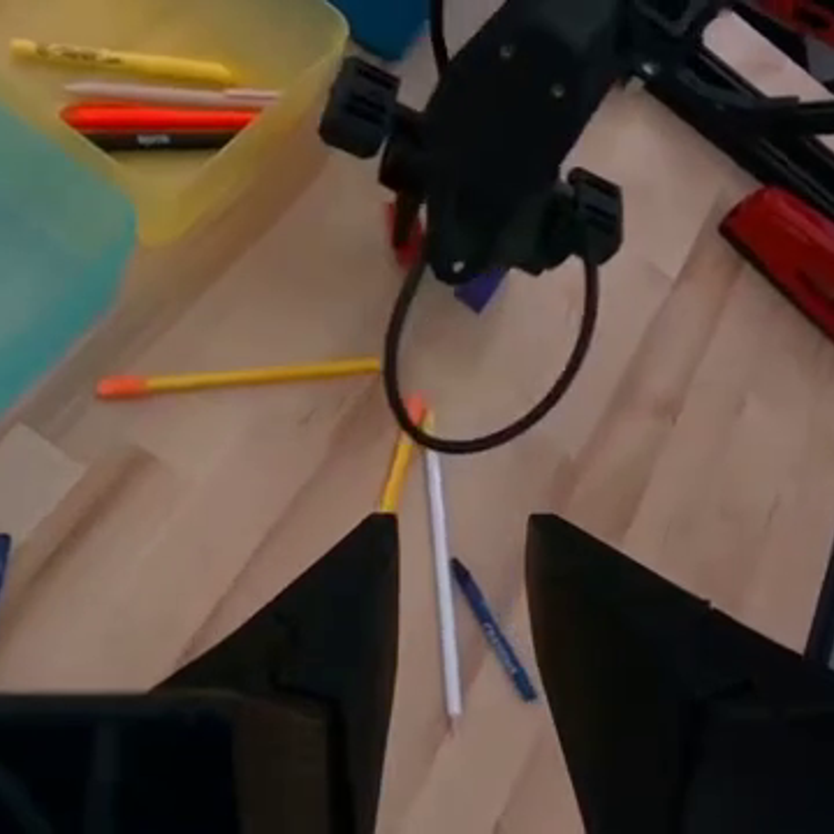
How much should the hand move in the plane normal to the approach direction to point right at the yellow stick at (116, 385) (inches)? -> Aligning the claw with the yellow stick at (116, 385) in the gripper's frame takes 6.4 inches to the left and 2.4 inches down.
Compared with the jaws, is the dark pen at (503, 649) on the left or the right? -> To grasp the dark pen at (503, 649), the jaws have to slide right.
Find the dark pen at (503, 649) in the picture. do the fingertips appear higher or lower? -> In the picture, the fingertips appear higher than the dark pen at (503, 649).
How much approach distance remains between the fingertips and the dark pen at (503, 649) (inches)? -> Only counting the approach direction, the dark pen at (503, 649) is forward of the fingertip plane by 10.1 inches.
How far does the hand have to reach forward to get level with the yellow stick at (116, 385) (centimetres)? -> For the fingertips to be even with the yellow stick at (116, 385), the arm must advance 28.1 centimetres.
